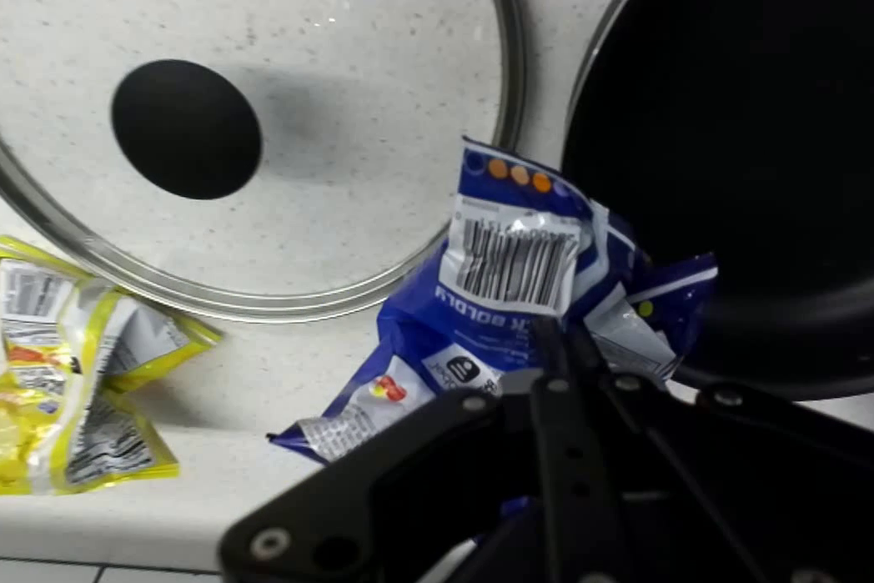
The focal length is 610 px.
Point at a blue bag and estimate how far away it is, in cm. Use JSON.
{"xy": [489, 301], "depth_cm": 16.8}
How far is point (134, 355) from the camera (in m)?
0.353
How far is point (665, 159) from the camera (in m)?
0.310
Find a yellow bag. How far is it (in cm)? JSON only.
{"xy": [47, 392], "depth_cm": 34.0}
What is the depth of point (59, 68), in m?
0.292
